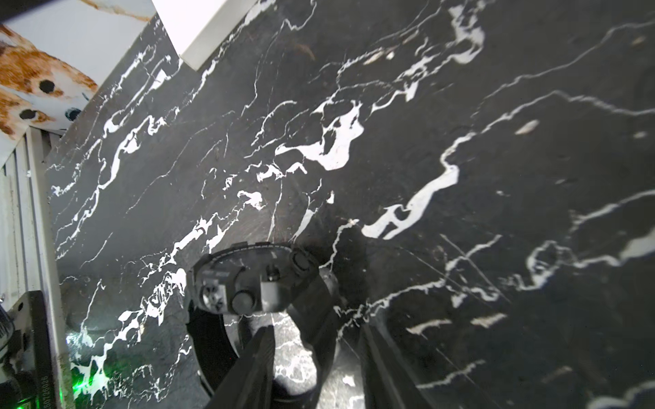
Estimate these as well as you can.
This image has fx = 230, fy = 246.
<question>How far off is the black watch at (248, 279) from the hand's fingertips? In cm, please. Leave out the unit.</question>
<answer>4.1</answer>
